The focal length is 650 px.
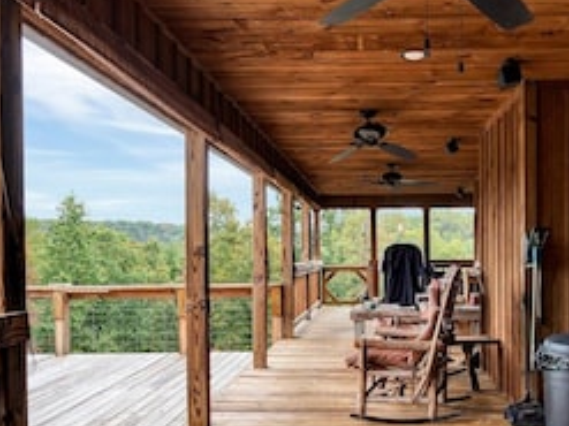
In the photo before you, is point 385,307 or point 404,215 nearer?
point 385,307

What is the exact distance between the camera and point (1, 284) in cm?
216

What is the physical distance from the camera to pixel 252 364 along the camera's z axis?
7002mm

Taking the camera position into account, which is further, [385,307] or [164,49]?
[385,307]

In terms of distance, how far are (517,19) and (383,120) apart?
3.72 meters

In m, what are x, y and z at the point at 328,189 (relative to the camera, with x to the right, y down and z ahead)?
(0.90, -0.41, 12.30)

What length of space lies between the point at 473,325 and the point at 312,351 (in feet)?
6.84

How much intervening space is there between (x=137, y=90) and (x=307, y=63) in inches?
47.5

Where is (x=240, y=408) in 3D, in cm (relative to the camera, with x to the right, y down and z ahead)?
(-31, 153, 504)

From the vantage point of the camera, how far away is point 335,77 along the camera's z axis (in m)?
4.65

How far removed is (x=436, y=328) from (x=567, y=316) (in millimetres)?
1001

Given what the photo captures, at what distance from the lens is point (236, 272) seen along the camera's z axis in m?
21.4

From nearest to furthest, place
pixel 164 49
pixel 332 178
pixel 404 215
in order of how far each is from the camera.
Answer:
pixel 164 49 < pixel 332 178 < pixel 404 215

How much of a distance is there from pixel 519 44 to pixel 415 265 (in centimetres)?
430

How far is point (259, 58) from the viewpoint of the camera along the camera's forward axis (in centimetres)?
417

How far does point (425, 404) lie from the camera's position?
4.98 metres

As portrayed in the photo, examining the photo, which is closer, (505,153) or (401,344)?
(401,344)

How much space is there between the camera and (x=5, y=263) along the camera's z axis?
7.13ft

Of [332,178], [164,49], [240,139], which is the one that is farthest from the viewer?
[332,178]

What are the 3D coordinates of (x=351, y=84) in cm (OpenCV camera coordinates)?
(53, -94, 486)

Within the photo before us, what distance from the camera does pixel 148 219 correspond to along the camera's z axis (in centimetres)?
2174

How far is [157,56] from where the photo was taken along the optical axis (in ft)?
11.6

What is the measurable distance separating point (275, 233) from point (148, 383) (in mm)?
9559
